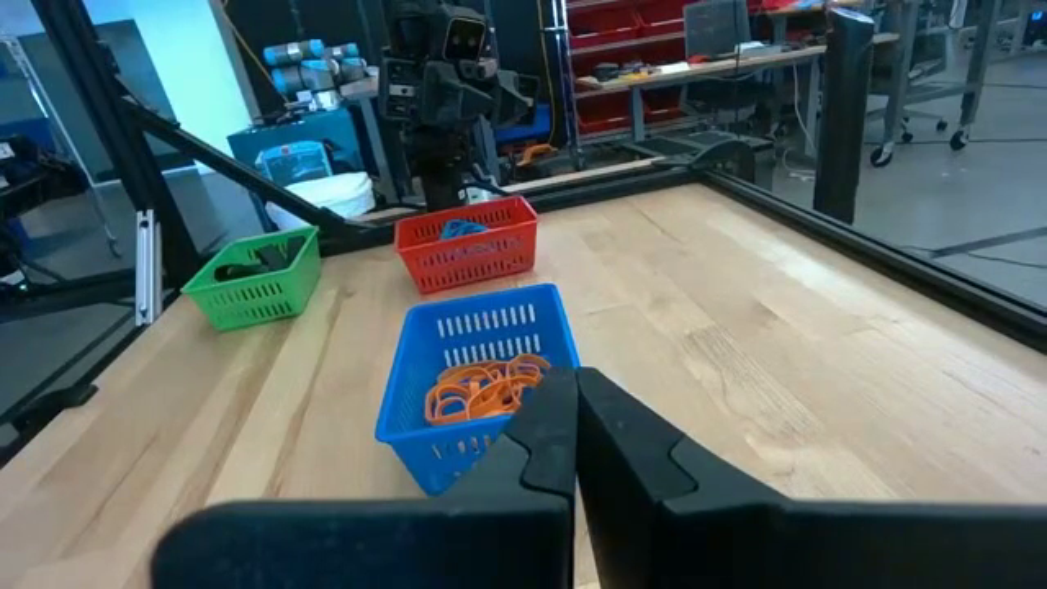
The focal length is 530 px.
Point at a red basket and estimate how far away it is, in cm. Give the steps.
Pixel: (470, 259)
Opposite edges: (403, 259), (536, 229)
Apparent size = √((536 - 403)² + (259 - 229)²) = 136 px
True size ≈ 13.8 cm
Depth = focal length × true size / apparent size = 530 × 13.8 / 136 = 53.8 cm
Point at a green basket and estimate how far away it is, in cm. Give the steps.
Pixel: (249, 301)
Opposite edges: (188, 295), (319, 266)
Apparent size = √((319 - 188)² + (295 - 266)²) = 134 px
True size ≈ 14.0 cm
Depth = focal length × true size / apparent size = 530 × 14.0 / 134 = 55.4 cm
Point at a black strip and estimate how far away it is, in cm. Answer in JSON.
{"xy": [972, 246], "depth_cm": 217.7}
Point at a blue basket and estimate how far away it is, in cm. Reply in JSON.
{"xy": [496, 326], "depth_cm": 40.9}
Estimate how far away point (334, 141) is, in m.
2.639
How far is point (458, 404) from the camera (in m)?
0.355
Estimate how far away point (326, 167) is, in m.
2.617
